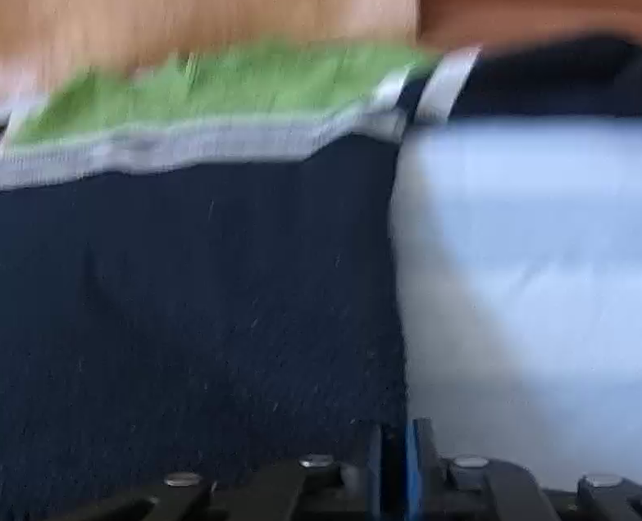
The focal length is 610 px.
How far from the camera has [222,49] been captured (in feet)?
1.805

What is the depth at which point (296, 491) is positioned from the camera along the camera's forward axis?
0.082m

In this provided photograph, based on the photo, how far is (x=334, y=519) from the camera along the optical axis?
84mm

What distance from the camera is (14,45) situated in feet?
1.906

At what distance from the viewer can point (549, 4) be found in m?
0.456

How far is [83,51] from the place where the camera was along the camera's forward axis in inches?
22.63

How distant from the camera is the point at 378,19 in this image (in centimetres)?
50.3

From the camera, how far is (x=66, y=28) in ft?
1.860

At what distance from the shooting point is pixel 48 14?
563 mm
